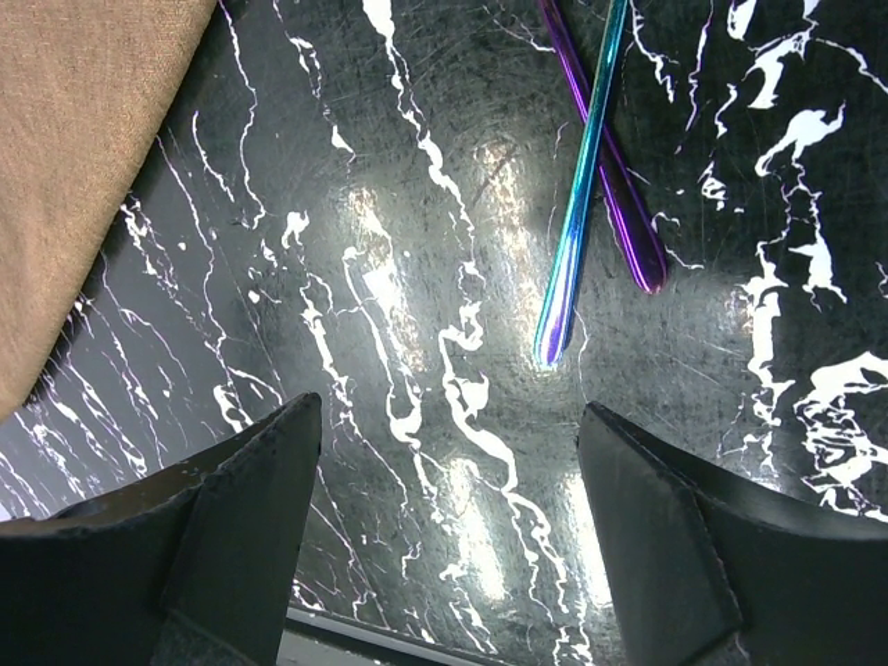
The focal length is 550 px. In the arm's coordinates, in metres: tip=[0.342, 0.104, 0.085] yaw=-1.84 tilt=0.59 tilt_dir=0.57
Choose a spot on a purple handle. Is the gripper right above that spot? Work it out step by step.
Purple handle: pixel (636, 236)
Going straight down, the gripper lands at: (532, 306)
Error right in the image ~ 0.033 m
Error up in the image ~ 0.033 m
Image right, in the arm's axes = (cos(yaw), sin(yaw)) = (cos(-1.84), sin(-1.84)) = (-0.266, -0.964)
Image up, in the arm's axes = (-sin(yaw), cos(yaw)) = (0.964, -0.266)
Move = error right * image right + error up * image up = 0.033 * (-0.266, -0.964) + 0.033 * (0.964, -0.266) = (0.023, -0.041) m
Target = tip + move = (0.342, 0.104) + (0.023, -0.041) = (0.365, 0.063) m
Length of the move = sqrt(0.023**2 + (-0.041)**2) = 0.047 m
Lined up (within 0.02 m)? 0.047 >= 0.02, so no
